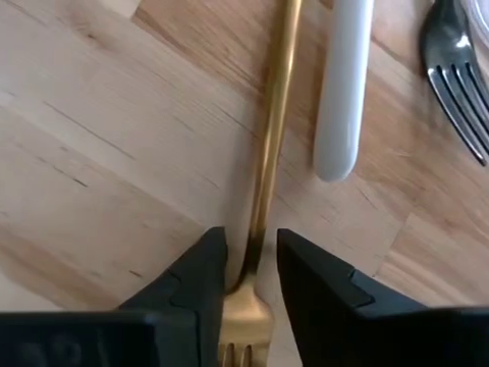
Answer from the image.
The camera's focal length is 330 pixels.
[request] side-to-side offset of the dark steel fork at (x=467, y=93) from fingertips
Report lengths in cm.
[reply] 7.9 centimeters to the right
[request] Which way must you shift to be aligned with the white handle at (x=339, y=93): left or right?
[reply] right
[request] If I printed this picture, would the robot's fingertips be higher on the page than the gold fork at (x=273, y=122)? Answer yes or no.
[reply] no
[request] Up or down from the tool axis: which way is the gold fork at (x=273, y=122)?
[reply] up
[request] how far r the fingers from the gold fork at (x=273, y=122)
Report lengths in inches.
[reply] roughly 1.5 inches
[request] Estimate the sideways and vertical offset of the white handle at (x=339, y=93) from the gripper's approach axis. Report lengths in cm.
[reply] 2.6 centimeters to the right, 4.6 centimeters up
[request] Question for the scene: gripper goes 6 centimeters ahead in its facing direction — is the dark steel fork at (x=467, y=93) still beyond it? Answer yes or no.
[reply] no
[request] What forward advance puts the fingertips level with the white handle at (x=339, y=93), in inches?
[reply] roughly 0.4 inches
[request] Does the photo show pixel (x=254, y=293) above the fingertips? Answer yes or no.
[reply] no
